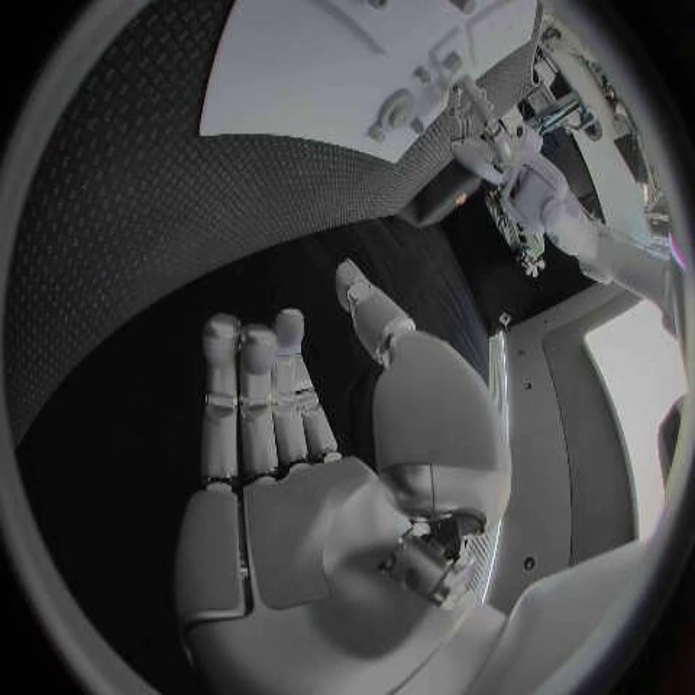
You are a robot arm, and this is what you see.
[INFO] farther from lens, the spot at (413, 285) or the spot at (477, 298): the spot at (477, 298)
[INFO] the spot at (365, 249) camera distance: 1112 millimetres
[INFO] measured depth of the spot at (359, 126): 183 millimetres
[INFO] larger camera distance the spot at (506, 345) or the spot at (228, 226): the spot at (506, 345)
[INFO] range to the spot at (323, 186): 265 millimetres
